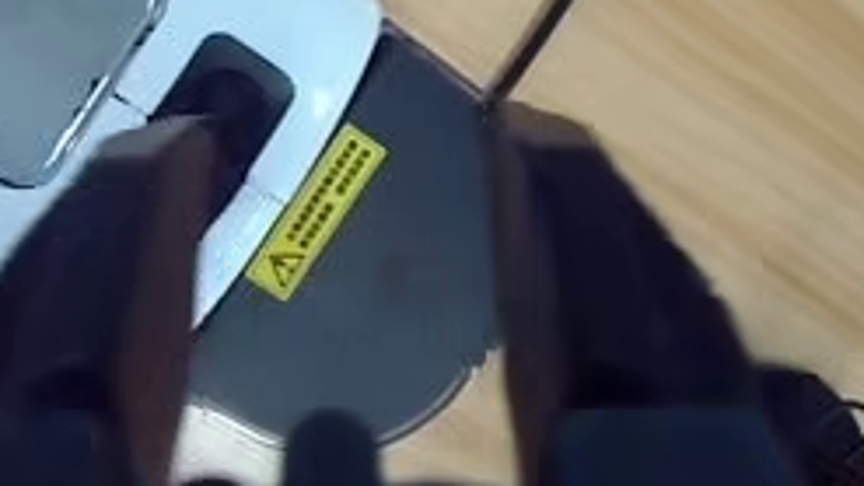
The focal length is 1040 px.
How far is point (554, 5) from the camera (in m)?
0.433
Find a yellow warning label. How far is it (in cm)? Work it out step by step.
Location: (281, 277)
Opposite edges: (265, 288), (366, 137)
Size in pixels = sqrt((366 - 265)^2 + (288 - 137)^2) = 182 px
Real size ≈ 4.4 cm
Distance = focal length * real size / size in pixels = 1040 * 4.4 / 182 = 25.1 cm
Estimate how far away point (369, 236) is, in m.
0.255
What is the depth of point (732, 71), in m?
0.451
